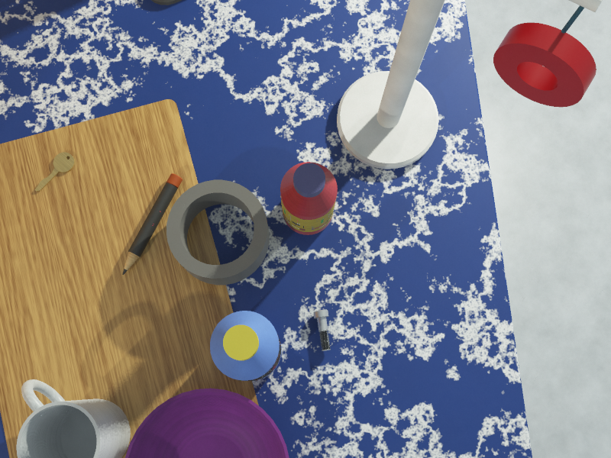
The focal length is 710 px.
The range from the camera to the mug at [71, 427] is 0.724 m.
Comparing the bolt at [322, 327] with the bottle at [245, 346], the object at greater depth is the bolt.
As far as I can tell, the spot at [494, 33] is 1.763 m from the camera.
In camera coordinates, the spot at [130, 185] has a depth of 0.784 m.
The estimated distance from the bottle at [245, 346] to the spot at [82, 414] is 0.235 m.
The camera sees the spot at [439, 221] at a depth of 0.780 m.
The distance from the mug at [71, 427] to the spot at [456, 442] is 0.394 m.
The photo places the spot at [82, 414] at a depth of 0.727 m.
